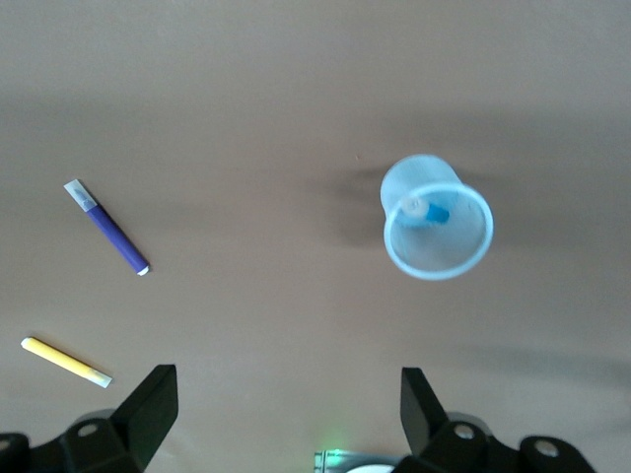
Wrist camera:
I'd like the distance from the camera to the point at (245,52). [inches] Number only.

14.0

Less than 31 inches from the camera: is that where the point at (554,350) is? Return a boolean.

true

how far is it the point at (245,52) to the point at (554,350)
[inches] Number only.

20.1

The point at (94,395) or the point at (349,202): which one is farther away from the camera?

point at (94,395)

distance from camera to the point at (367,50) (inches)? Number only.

13.6

